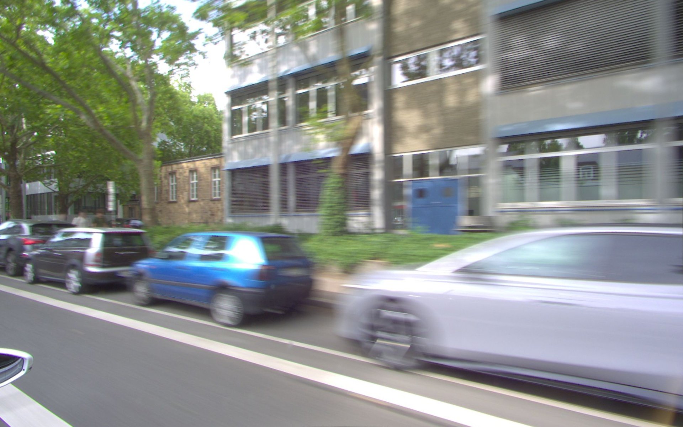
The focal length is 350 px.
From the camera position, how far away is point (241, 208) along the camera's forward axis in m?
17.6

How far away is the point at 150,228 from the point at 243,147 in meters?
5.69

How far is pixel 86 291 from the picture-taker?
778 centimetres

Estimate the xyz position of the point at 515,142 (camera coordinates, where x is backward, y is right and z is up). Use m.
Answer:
(-11.46, 5.71, 2.44)

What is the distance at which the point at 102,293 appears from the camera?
784cm

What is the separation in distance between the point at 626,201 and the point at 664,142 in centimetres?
169

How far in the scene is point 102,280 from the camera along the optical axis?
24.8 ft

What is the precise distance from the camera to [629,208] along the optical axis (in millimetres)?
9740

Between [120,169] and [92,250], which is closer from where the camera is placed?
[92,250]

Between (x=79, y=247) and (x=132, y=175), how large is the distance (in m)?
28.5

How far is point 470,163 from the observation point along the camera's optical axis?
16.2 meters

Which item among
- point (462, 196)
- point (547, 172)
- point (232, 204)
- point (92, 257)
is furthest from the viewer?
point (232, 204)

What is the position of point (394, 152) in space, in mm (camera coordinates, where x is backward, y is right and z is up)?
(-13996, 2102, 2620)

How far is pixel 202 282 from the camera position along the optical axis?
5.56 metres

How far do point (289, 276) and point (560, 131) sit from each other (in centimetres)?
926

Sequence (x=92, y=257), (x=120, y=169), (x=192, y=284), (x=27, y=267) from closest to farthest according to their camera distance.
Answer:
1. (x=192, y=284)
2. (x=92, y=257)
3. (x=27, y=267)
4. (x=120, y=169)

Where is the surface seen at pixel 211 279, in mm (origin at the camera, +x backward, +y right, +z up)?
(-5455, -2038, -886)

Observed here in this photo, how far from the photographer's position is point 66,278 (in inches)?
313

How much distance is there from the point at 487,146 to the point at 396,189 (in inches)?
169

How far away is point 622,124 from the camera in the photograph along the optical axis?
9.47 metres

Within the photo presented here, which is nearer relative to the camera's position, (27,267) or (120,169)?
(27,267)

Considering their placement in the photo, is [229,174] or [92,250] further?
[229,174]

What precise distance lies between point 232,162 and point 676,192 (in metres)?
17.1
